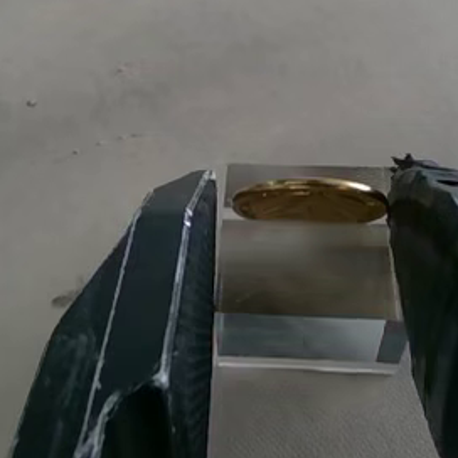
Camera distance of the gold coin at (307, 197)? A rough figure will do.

Depth: 0.10 m.

